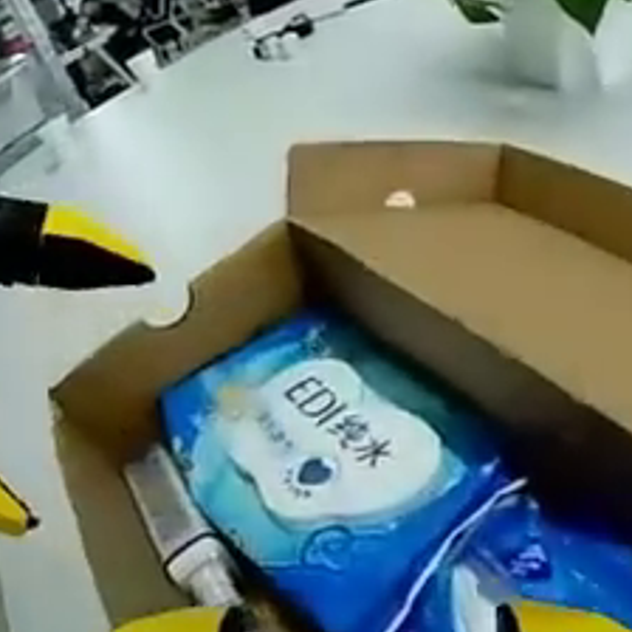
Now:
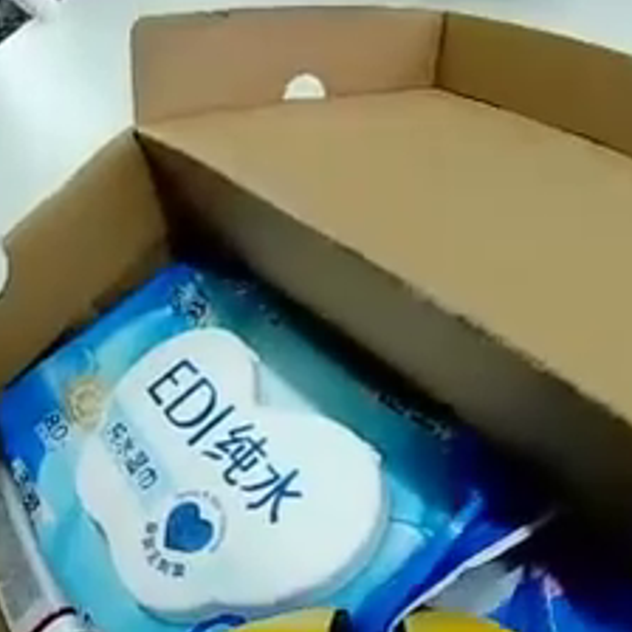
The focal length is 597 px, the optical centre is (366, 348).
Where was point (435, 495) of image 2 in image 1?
[472, 456]
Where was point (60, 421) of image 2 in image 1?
[213, 413]
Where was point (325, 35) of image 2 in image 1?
[419, 161]
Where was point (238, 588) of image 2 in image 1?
[347, 505]
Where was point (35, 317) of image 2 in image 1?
[202, 339]
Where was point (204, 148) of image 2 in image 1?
[340, 237]
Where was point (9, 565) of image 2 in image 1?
[162, 507]
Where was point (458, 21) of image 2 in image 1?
[513, 153]
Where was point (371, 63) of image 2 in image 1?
[449, 183]
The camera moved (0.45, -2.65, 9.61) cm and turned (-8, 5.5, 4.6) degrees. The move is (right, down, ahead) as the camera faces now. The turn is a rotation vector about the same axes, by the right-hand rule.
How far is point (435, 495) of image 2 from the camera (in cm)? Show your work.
Same point in image 1: (472, 456)
Lens distortion: small
Without the rotation = (472, 456) rotated by (8, -5.5, -4.6) degrees = (417, 364)
Parallax in y = 364 - 495 = -131 px
Pixels from centre = 364 - 348 = 16 px
Depth = (focal length × move down - pixels from centre × move ahead) / parallax = (597 × (-2.65) - 16 × 9.61) / (-131) = (-1582.05 - 153.76) / (-131) = -1735.81 / (-131) = 13.3 cm
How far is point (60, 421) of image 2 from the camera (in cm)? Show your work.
Same point in image 1: (213, 413)
Lens distortion: too large to triangulate
Depth ≈ 19.0 cm
